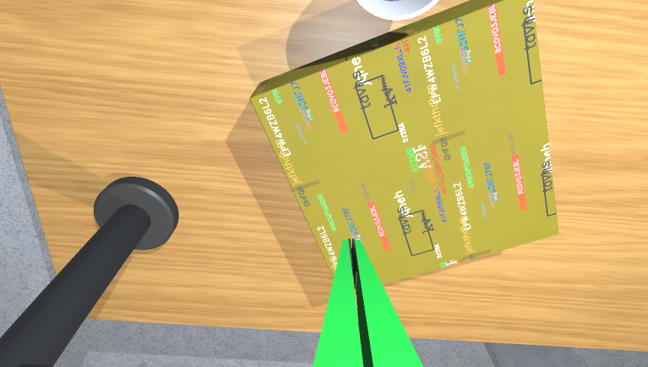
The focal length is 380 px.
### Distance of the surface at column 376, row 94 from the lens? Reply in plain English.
0.323m, roughly.

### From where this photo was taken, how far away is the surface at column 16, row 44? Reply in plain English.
Looks like 0.365m.

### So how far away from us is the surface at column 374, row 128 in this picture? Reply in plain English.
Approximately 0.337m.

